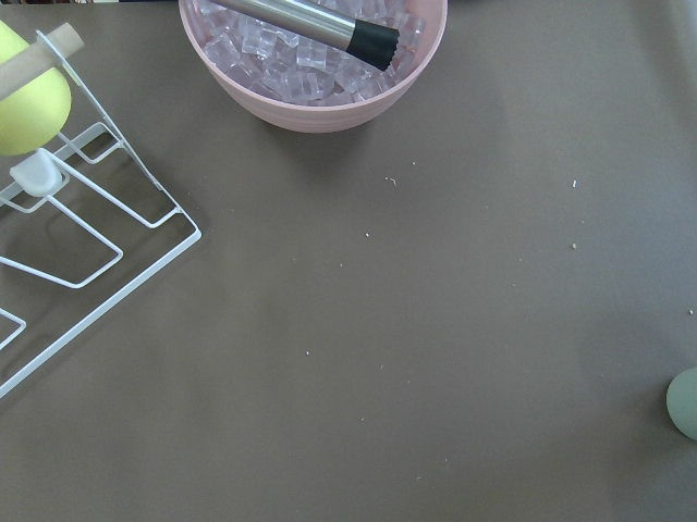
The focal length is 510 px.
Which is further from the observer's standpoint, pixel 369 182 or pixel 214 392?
pixel 369 182

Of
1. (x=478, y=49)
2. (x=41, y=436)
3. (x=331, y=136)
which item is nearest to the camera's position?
(x=41, y=436)

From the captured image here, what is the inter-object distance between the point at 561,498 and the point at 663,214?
0.866 feet

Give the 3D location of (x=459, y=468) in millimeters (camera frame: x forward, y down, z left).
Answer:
(386, 156, -84)

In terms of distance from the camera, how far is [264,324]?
403mm

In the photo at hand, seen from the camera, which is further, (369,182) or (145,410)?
(369,182)

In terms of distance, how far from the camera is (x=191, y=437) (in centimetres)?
37.7

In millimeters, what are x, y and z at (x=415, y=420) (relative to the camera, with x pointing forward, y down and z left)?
(393, 121, -51)

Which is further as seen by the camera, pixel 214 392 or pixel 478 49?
pixel 478 49

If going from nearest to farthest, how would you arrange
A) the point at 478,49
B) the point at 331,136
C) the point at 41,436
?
the point at 41,436, the point at 331,136, the point at 478,49

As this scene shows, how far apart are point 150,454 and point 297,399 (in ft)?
0.373

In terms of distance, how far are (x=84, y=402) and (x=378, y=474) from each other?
8.92 inches

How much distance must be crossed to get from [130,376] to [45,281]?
0.341ft

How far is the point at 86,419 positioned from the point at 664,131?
560 millimetres

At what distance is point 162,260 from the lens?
0.408 metres

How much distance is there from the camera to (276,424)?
38.4 centimetres

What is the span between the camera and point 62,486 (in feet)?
1.188

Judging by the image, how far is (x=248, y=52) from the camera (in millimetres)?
396

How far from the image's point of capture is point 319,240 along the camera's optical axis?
0.425m

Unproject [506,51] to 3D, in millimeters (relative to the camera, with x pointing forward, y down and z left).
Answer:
(488, -205, -152)

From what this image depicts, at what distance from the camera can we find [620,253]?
0.442 metres

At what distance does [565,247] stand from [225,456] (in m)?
0.327

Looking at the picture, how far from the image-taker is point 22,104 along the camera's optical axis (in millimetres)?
265
